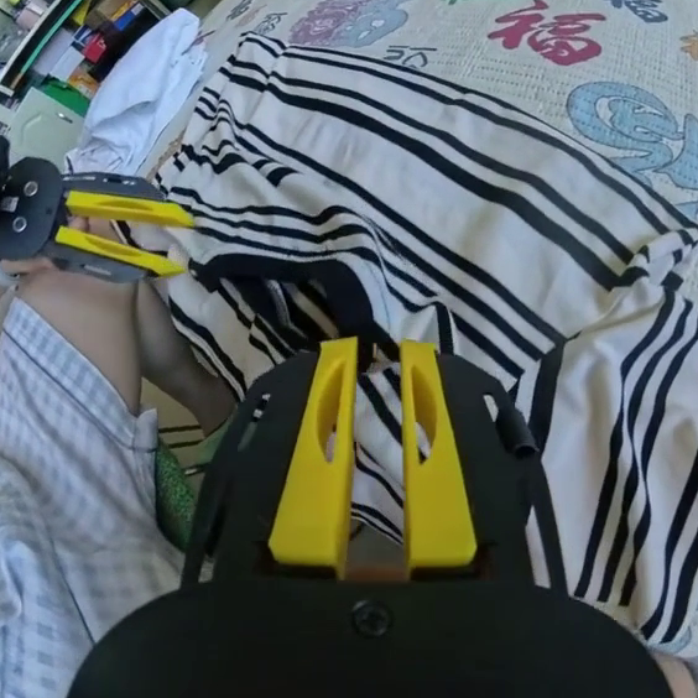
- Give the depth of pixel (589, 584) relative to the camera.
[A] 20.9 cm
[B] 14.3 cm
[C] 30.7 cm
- B
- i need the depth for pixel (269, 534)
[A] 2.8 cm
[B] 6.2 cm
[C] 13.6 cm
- B
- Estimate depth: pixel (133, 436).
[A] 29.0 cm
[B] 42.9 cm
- A
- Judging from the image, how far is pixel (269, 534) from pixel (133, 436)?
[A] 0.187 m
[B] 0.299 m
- B
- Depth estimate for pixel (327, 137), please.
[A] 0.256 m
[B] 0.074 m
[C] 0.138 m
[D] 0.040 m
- A
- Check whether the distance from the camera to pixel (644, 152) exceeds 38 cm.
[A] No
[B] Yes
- A
